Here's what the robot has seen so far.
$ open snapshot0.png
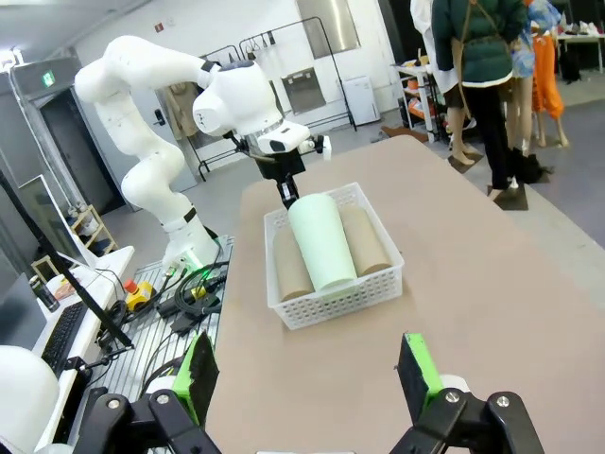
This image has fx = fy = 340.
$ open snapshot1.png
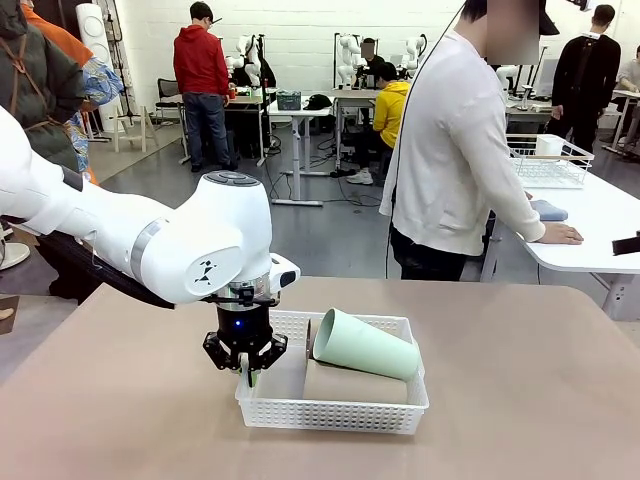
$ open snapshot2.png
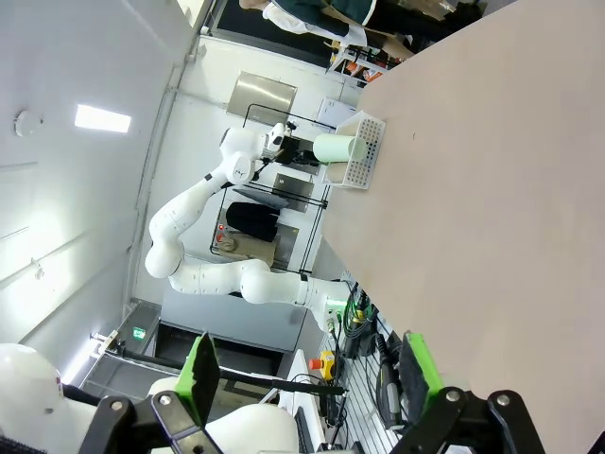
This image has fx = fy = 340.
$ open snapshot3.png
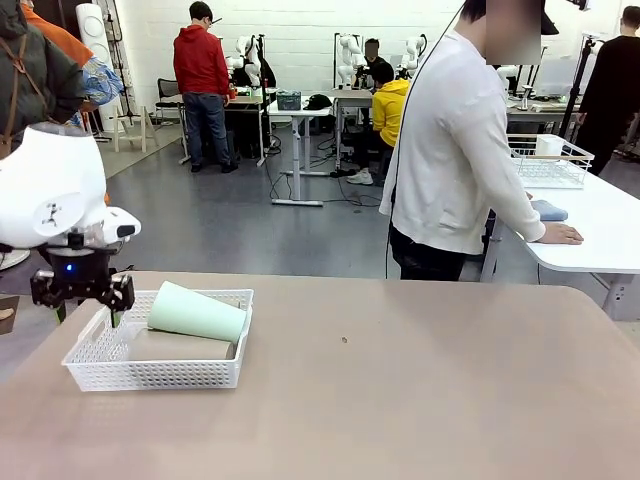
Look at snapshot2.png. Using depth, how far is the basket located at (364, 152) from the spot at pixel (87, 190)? Around 284 centimeters.
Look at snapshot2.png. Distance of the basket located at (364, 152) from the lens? Around 85 centimeters.
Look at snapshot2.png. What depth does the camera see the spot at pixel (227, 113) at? Around 404 centimeters.
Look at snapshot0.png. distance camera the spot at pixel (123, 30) Around 319 centimeters.
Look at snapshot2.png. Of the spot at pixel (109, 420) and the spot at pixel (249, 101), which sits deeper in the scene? The spot at pixel (249, 101).
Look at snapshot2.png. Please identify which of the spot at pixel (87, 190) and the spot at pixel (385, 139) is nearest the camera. The spot at pixel (385, 139).
